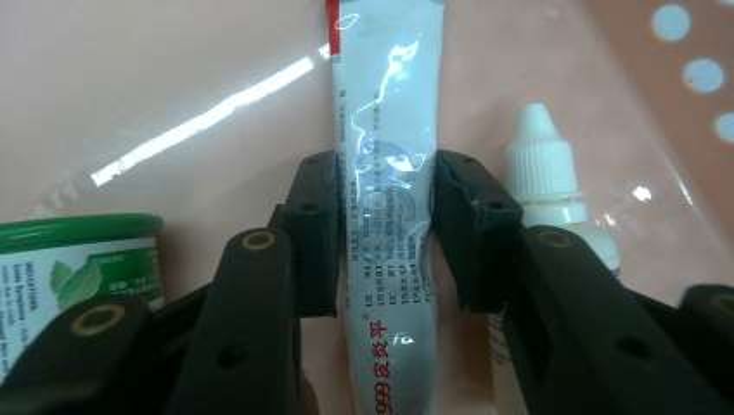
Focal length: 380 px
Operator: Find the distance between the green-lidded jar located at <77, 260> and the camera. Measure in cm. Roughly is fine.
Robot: 8 cm
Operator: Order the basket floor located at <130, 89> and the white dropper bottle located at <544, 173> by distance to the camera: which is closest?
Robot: the white dropper bottle
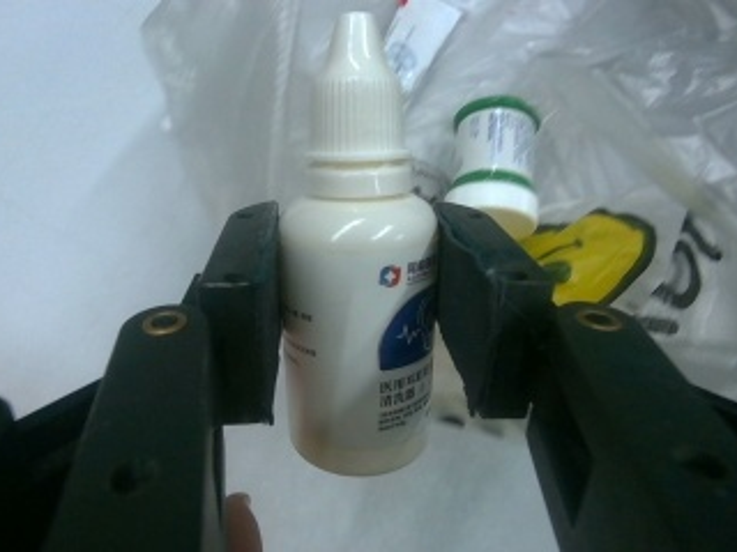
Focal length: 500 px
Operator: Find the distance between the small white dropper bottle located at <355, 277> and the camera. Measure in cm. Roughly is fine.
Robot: 10 cm
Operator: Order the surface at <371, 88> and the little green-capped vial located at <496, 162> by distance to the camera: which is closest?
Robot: the surface at <371, 88>
